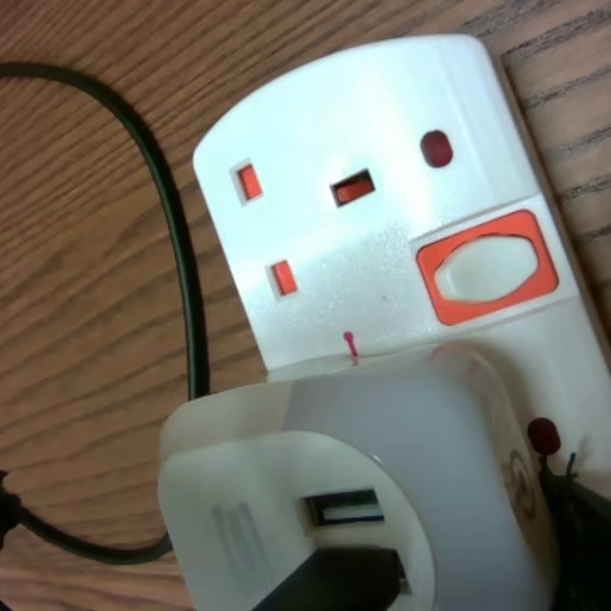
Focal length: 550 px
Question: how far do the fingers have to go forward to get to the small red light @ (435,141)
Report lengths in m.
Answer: 0.030 m.

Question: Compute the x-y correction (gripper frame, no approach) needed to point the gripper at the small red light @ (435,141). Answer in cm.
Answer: 3.0 cm to the right / 5.7 cm up.

